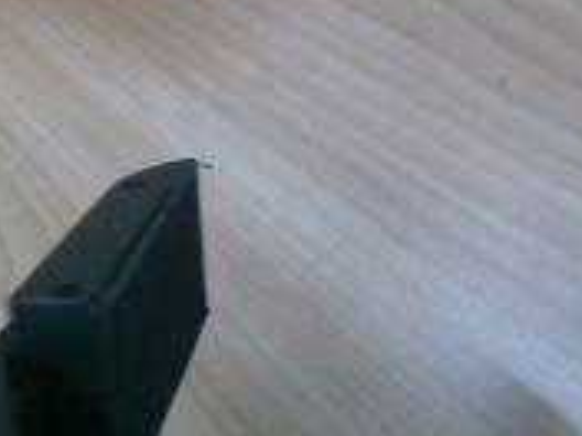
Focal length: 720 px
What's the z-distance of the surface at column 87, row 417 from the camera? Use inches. about 2.7 in
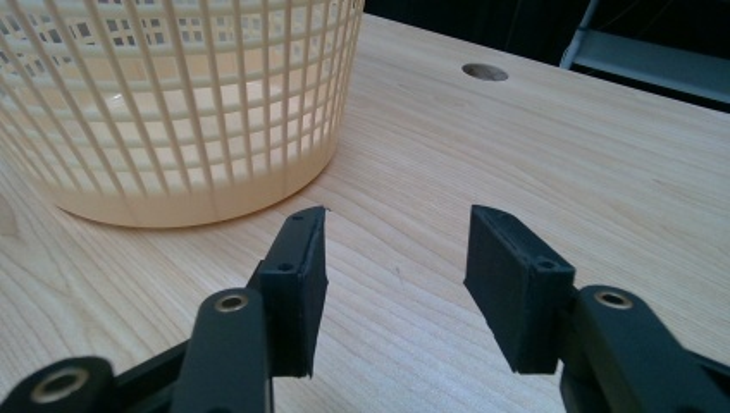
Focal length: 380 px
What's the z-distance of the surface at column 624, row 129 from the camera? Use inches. about 12.6 in
